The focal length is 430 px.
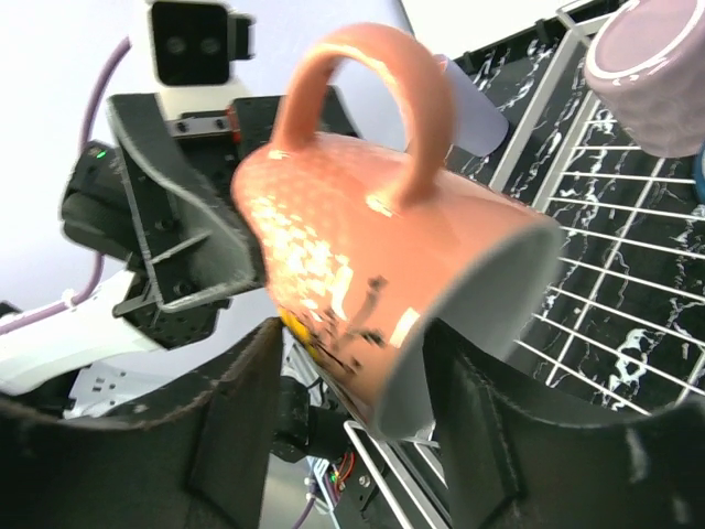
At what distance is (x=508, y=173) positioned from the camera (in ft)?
1.249

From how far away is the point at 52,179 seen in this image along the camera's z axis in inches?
25.14

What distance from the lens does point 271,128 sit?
235mm

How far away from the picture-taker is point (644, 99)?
27.4cm

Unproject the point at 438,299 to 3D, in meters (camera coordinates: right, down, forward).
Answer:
(0.019, 0.007, 0.099)

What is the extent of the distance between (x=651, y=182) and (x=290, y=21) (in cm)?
59.4

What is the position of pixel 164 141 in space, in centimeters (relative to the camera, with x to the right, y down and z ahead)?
(-8.2, -5.5, 18.4)

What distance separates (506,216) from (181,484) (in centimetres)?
9.1

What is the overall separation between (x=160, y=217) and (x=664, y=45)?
304 millimetres

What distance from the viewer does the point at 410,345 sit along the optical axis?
102 mm

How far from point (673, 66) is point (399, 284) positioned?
26.5 centimetres

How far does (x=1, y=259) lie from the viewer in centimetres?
64.1

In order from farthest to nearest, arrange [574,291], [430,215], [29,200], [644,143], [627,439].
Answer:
[29,200]
[574,291]
[644,143]
[430,215]
[627,439]

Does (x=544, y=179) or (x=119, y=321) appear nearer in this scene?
(x=119, y=321)

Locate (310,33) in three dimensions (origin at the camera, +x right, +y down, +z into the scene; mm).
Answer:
(-79, -395, 718)

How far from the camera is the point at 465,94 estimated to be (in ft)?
1.694

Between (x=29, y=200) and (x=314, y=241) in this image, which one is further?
(x=29, y=200)

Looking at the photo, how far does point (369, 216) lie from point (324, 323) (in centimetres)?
3.2

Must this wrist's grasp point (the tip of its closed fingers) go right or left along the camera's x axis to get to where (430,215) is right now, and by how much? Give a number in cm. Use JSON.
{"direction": "right", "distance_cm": 2.1}

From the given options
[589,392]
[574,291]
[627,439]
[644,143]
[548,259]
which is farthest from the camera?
[574,291]

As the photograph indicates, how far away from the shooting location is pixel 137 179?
188 millimetres

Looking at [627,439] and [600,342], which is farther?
[600,342]

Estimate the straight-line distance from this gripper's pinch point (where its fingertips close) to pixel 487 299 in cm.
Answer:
4.8

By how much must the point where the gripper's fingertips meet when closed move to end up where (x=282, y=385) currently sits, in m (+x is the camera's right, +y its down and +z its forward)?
(-0.091, 0.124, 0.386)

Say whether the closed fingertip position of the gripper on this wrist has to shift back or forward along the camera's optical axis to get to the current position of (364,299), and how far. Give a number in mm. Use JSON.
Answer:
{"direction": "back", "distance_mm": 40}

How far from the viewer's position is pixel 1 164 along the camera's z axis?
2.006 ft

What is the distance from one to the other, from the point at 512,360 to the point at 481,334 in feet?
0.950
